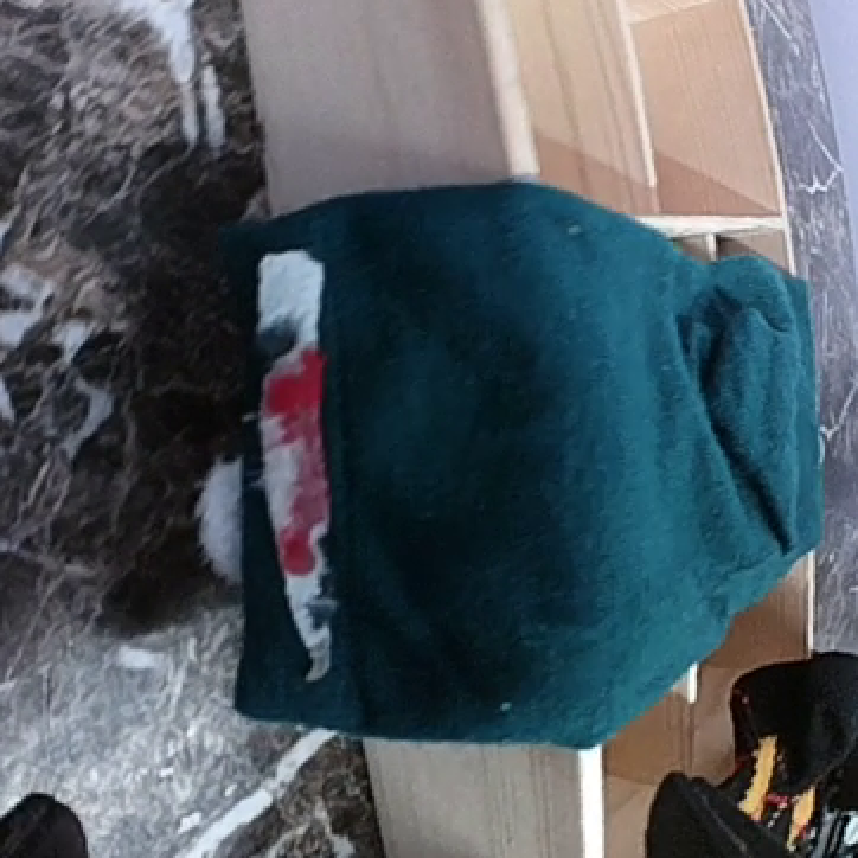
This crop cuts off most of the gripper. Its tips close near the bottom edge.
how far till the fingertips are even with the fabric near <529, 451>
38 millimeters
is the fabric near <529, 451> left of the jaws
no
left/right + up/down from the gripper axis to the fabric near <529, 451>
right: 23 millimeters / up: 33 millimeters
